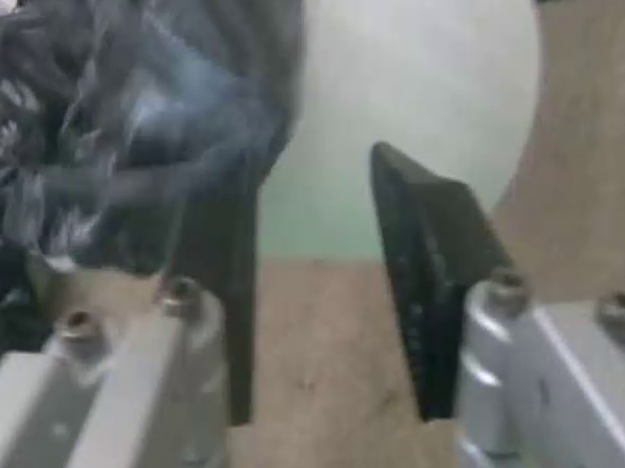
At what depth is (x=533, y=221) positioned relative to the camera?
0.549 meters

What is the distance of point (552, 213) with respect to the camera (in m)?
0.540

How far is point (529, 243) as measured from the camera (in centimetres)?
54.3

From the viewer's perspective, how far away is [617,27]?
0.563 metres

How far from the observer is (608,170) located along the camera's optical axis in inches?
20.52

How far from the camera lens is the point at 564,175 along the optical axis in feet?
1.804

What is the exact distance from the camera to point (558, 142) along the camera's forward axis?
1.863ft

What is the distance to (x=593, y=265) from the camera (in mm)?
500

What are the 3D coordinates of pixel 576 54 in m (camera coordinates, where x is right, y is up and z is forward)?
(0.296, 0.153, 0.590)

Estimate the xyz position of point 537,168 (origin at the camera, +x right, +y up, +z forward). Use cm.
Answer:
(23.9, 5.4, 56.8)
